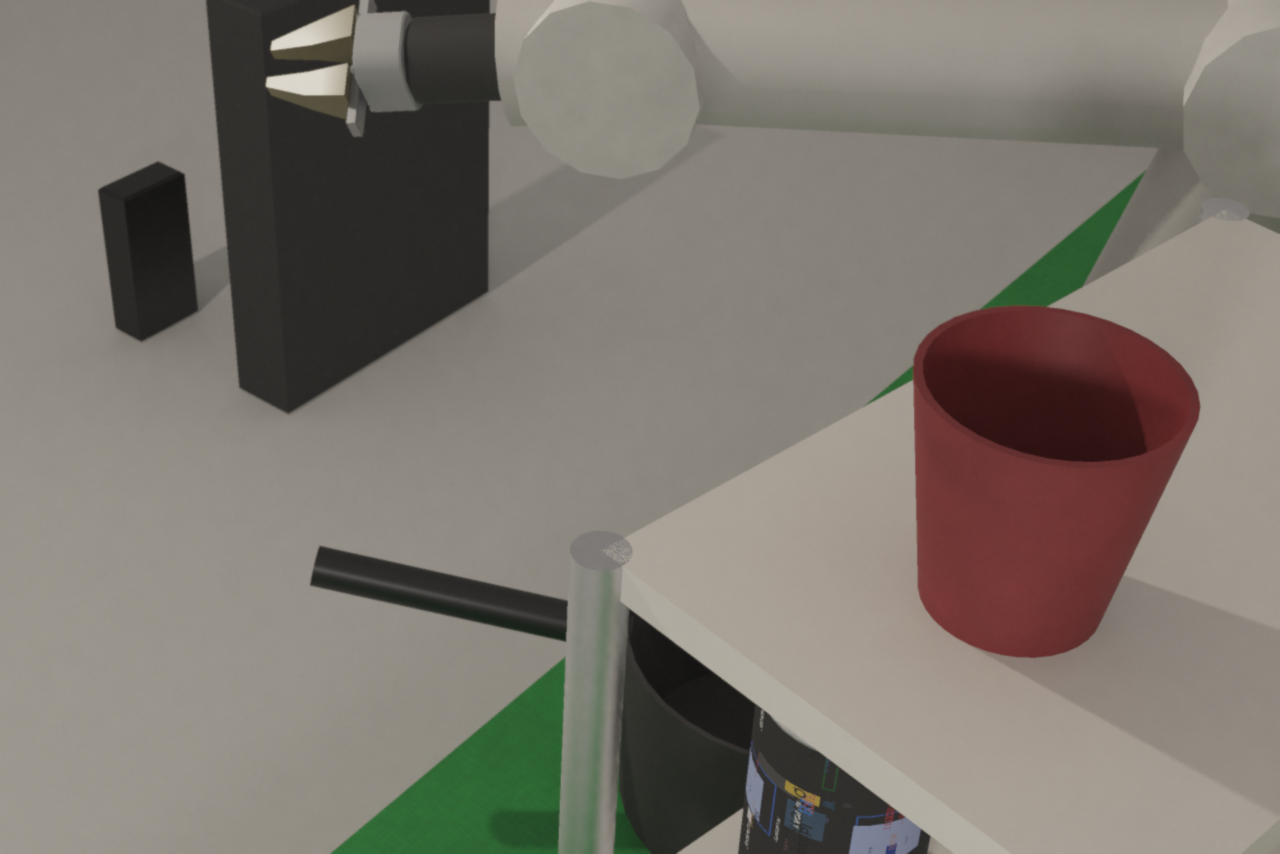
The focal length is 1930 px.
the camera and the cup at 1027,516 less than 1 metre apart? True or false?
=> True
how far away is the cup at 1027,516 from the spot at 1132,545
=> Around 0.04 metres
Which one is less deep in the scene, the spot at 95,280 or the spot at 515,607?
=> The spot at 515,607
